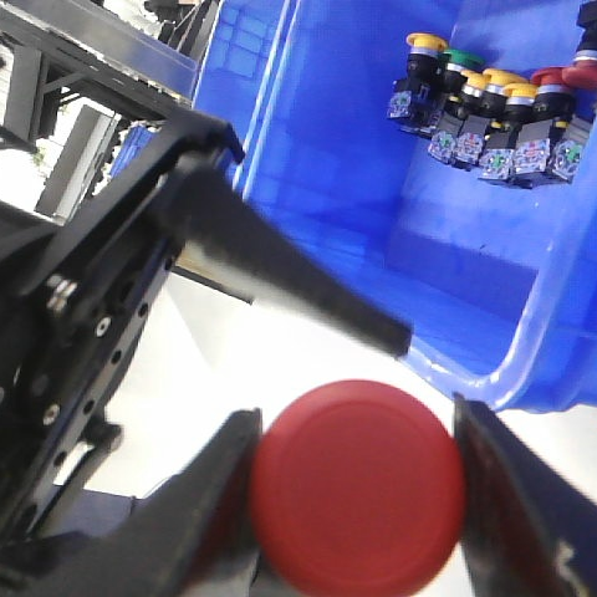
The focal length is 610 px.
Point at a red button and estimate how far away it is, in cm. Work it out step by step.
Position in the image: (357, 473)
Edges: (251, 488), (464, 488)
Span in pixels = 464 − 251 = 213 px
Actual span ≈ 3.4 cm
Depth = focal length × actual span / span in pixels = 610 × 3.4 / 213 = 9.7 cm
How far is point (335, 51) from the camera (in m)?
0.583
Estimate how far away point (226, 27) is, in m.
0.973
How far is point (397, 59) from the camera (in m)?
0.610
